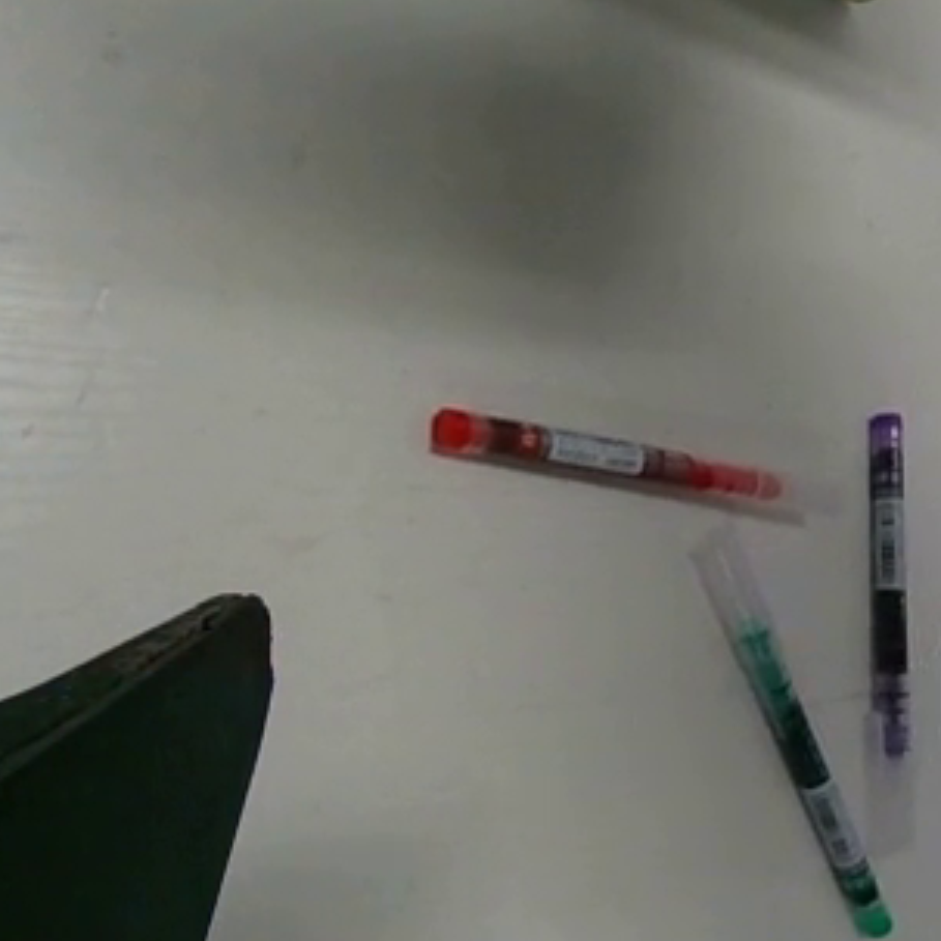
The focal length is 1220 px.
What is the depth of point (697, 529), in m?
0.341
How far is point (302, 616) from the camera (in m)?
0.252
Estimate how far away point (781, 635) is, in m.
0.364
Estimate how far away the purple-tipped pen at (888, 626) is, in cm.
39.7
